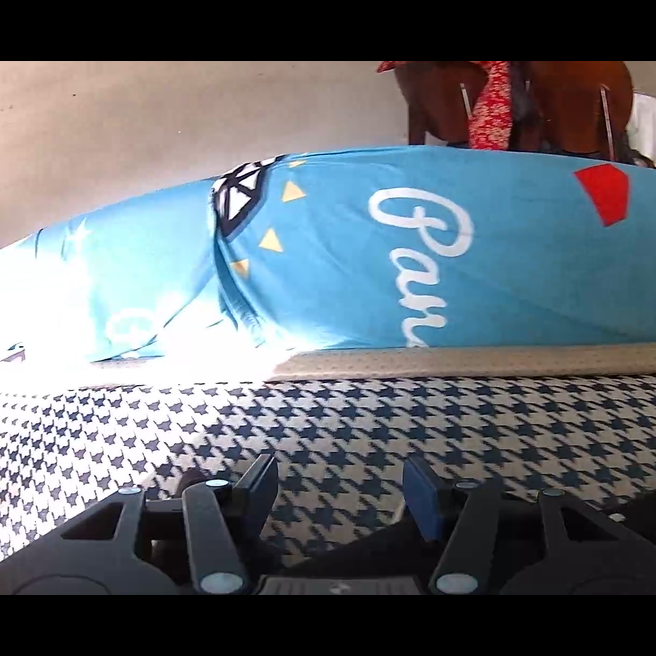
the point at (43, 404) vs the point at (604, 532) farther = The point at (43, 404).
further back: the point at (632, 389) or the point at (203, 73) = The point at (203, 73).
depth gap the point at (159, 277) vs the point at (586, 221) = 8.5 cm.
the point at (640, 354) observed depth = 27.0 cm.
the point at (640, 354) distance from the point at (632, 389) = 4.5 cm.
